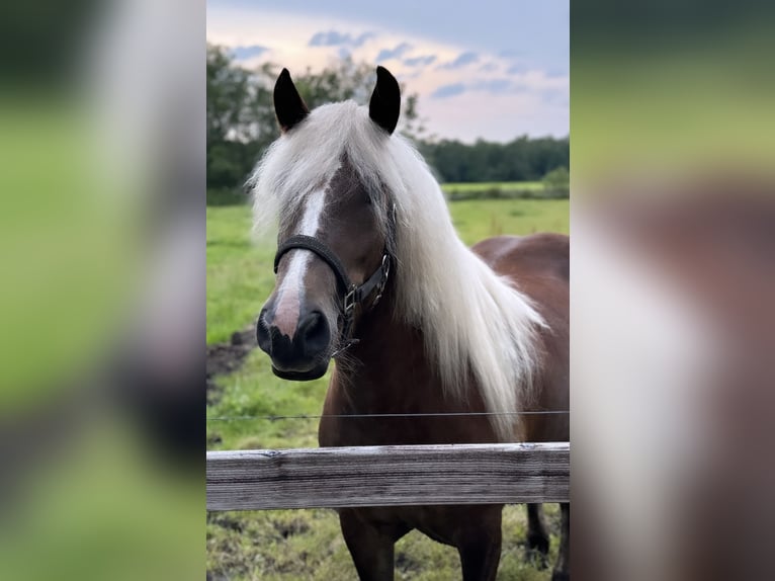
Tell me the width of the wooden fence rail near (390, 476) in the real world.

0.12 m

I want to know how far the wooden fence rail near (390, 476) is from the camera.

2.13 m

